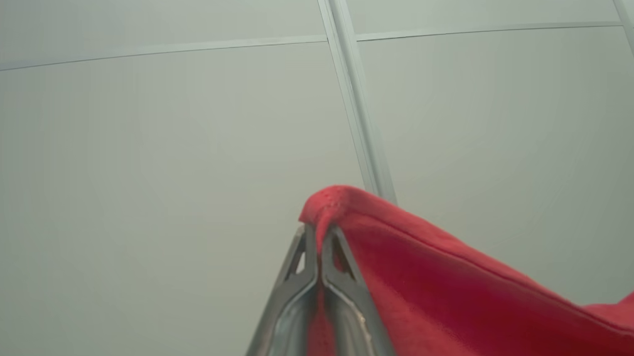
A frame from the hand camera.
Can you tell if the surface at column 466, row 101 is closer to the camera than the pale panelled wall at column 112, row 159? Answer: Nope
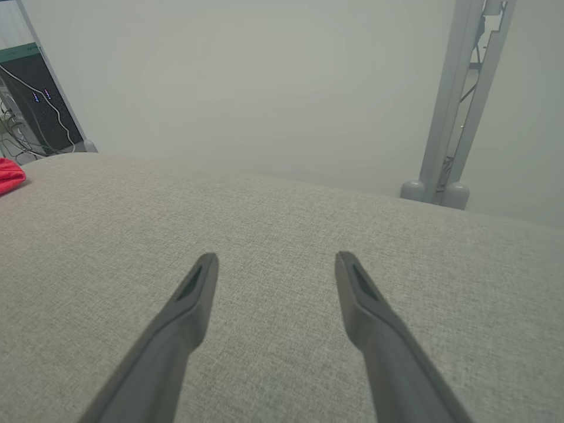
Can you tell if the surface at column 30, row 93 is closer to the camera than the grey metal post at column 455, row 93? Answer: Nope
